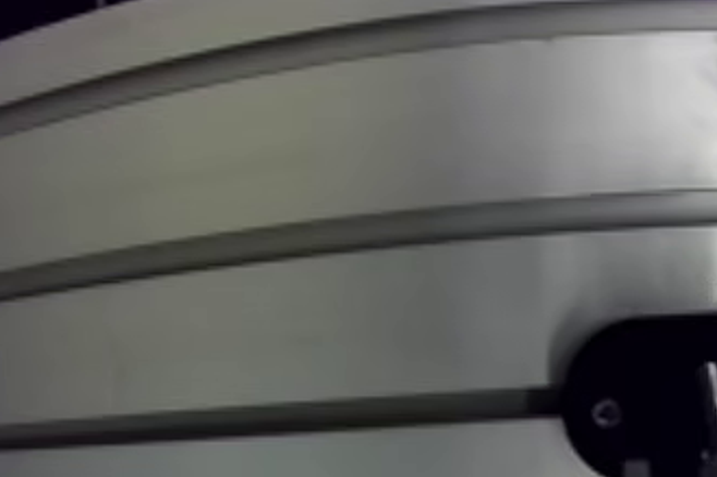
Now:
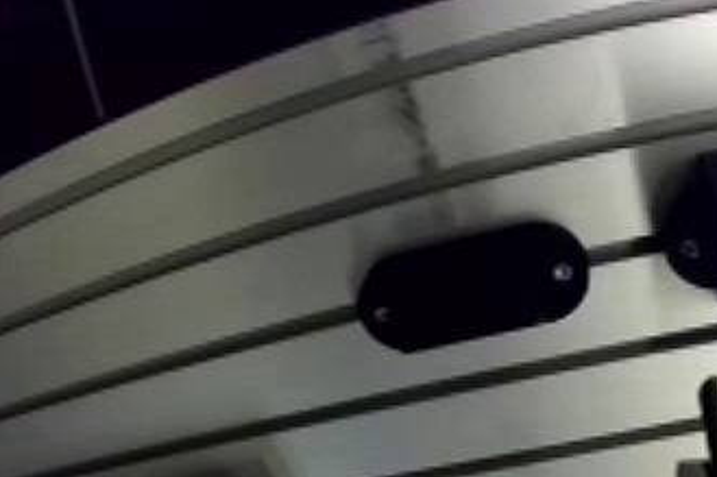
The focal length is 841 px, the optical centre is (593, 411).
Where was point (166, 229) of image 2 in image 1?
[251, 187]
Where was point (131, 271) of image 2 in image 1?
[163, 254]
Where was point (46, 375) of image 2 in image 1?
out of view
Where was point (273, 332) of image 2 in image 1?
[384, 412]
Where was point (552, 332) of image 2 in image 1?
out of view
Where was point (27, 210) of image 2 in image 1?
[22, 115]
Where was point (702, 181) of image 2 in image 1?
out of view
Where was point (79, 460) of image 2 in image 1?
out of view
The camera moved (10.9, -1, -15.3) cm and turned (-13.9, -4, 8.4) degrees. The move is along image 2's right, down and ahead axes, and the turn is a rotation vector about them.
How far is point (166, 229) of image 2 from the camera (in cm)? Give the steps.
Match in image 1: (251, 187)
Lens distortion: too large to triangulate
Depth by eye ≈ 34.3 cm
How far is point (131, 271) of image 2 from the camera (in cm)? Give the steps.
Match in image 1: (163, 254)
Lens distortion: too large to triangulate
Depth by eye ≈ 36.2 cm
